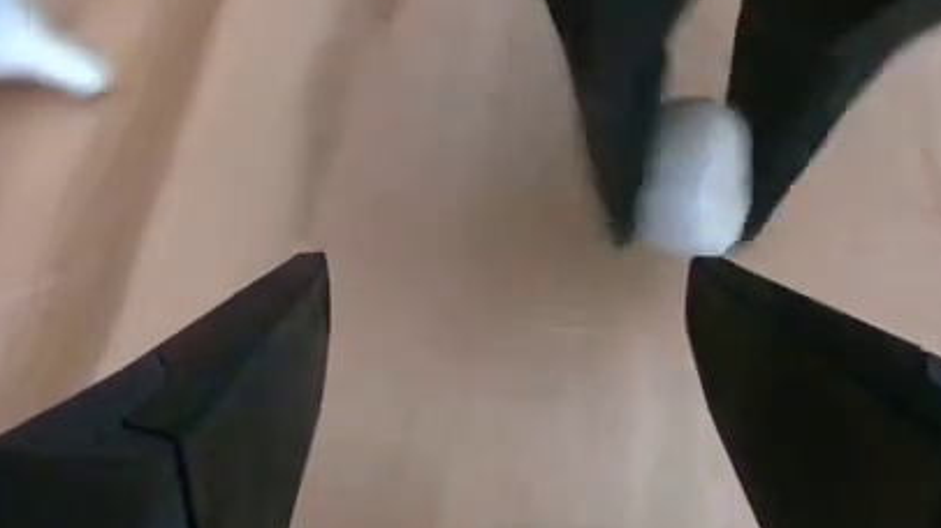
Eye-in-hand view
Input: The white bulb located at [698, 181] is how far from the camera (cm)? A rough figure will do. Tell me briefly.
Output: The camera sees the white bulb located at [698, 181] at a depth of 17 centimeters.
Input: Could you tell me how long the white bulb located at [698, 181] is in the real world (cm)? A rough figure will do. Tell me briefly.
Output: Judging from the image, the white bulb located at [698, 181] is about 4 centimeters long.
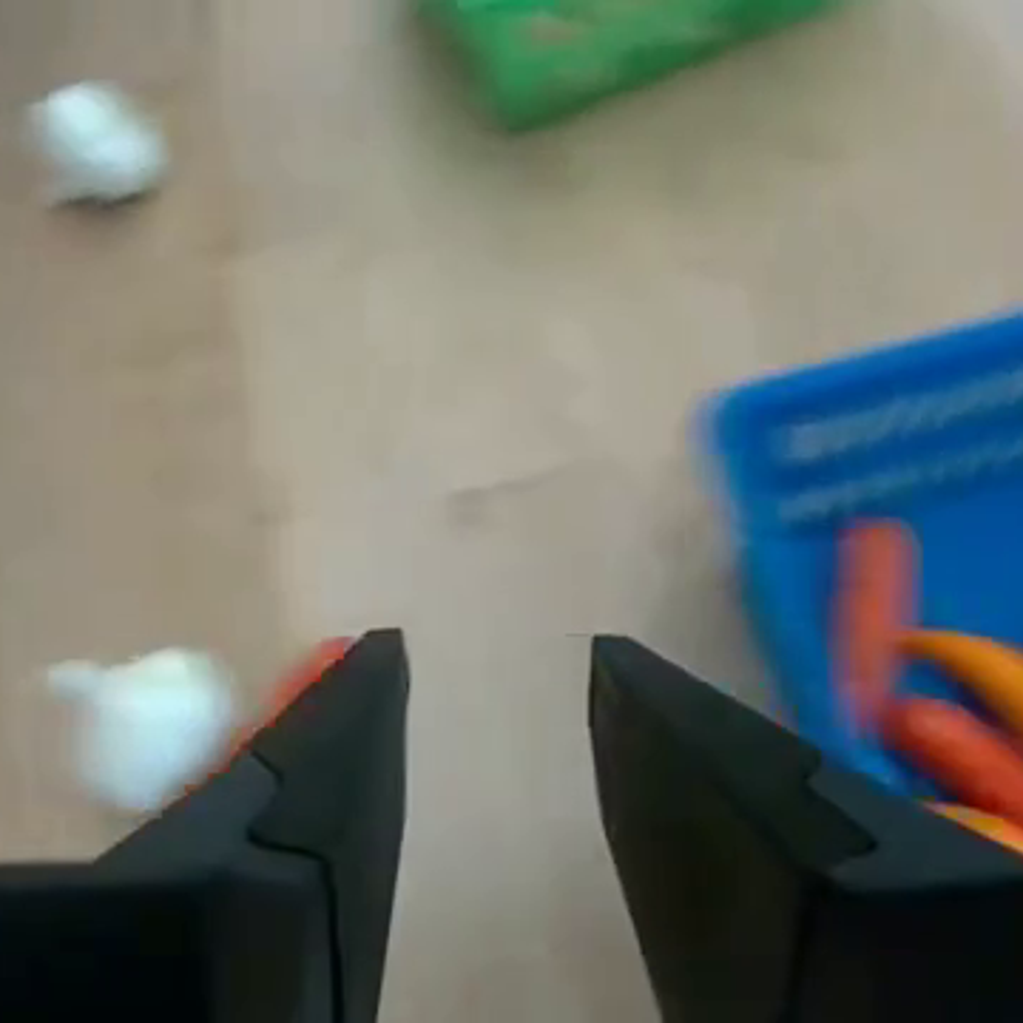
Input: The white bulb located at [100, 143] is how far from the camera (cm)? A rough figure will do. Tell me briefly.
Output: The camera sees the white bulb located at [100, 143] at a depth of 28 centimeters.
